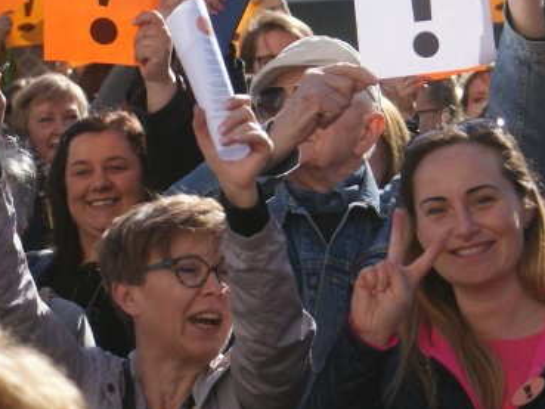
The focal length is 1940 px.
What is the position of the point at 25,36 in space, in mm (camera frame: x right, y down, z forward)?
(-1138, -778, 8971)

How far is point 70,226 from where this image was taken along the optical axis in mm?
5030

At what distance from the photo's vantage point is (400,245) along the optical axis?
3668 millimetres

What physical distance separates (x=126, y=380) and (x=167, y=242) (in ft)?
0.92

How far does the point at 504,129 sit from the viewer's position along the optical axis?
4101mm

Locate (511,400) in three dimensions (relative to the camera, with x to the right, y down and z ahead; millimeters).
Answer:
(436, 358, 3524)

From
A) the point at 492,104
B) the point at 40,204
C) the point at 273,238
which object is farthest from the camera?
the point at 40,204

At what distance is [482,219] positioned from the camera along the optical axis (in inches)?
146

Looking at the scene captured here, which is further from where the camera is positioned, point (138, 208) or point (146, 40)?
point (146, 40)

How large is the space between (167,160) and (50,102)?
1784 millimetres

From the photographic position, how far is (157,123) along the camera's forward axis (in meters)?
4.97

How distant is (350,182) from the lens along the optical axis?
4403 millimetres

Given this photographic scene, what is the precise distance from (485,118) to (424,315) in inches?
22.0

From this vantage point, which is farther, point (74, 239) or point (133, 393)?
point (74, 239)

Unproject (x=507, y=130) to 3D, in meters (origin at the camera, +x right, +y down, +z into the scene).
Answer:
(0.51, -0.16, 4.19)

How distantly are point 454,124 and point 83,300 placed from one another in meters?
1.29

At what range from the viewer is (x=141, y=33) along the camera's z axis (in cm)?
511

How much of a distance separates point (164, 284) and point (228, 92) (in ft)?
1.36

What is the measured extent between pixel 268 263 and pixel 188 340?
12.6 inches

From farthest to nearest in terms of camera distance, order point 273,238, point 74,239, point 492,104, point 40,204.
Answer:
point 40,204 → point 74,239 → point 492,104 → point 273,238

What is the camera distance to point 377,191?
14.5 ft

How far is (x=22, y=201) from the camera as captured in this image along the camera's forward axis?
19.0 ft

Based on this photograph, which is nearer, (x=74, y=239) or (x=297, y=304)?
(x=297, y=304)
